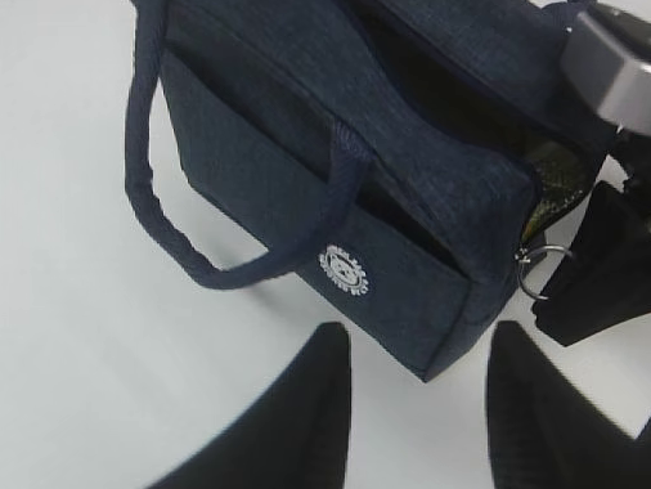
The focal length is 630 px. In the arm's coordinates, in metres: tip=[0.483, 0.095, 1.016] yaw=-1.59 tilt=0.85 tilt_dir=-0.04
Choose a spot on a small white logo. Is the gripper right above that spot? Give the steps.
Small white logo: pixel (340, 267)
Spot straight below the gripper: (400, 481)
Gap right in the image ≈ -0.031 m
Gap up in the image ≈ 0.082 m
Image right, in the arm's axes = (cos(yaw), sin(yaw)) = (cos(-1.59), sin(-1.59)) = (-0.019, -1.000)
Image up, in the arm's axes = (-sin(yaw), cos(yaw)) = (1.000, -0.019)
Move = gap right * image right + gap up * image up = -0.031 * (-0.019, -1.000) + 0.082 * (1.000, -0.019) = (0.083, 0.029) m
Goal = tip + move = (0.483, 0.095) + (0.083, 0.029) = (0.566, 0.124) m
Length of the move = sqrt(0.083^2 + 0.029^2) = 0.088 m
Lined up (within 0.02 m)? 0.088 >= 0.02, so no
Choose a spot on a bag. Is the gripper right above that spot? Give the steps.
Bag: pixel (375, 112)
Spot straight below the gripper: (400, 481)
Gap right in the image ≈ -0.014 m
Gap up in the image ≈ 0.114 m
Image right, in the arm's axes = (cos(yaw), sin(yaw)) = (cos(-1.59), sin(-1.59)) = (-0.019, -1.000)
Image up, in the arm's axes = (-sin(yaw), cos(yaw)) = (1.000, -0.019)
Move = gap right * image right + gap up * image up = -0.014 * (-0.019, -1.000) + 0.114 * (1.000, -0.019) = (0.114, 0.012) m
Goal = tip + move = (0.483, 0.095) + (0.114, 0.012) = (0.597, 0.107) m
Length of the move = sqrt(0.114^2 + 0.012^2) = 0.115 m
Lined up (within 0.02 m)? 0.115 >= 0.02, so no
